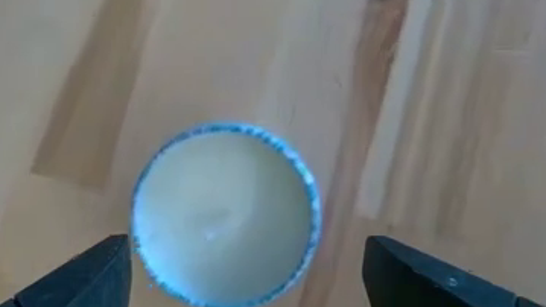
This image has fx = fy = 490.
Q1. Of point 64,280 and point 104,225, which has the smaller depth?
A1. point 64,280

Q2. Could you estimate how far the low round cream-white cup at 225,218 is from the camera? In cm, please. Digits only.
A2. 15.9

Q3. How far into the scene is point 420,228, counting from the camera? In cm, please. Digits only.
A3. 19.0

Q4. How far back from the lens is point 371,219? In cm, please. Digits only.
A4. 18.9

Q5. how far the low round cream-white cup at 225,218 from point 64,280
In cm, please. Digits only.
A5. 8.5

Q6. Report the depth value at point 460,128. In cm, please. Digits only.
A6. 19.3

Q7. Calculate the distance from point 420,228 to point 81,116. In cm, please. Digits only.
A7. 13.5

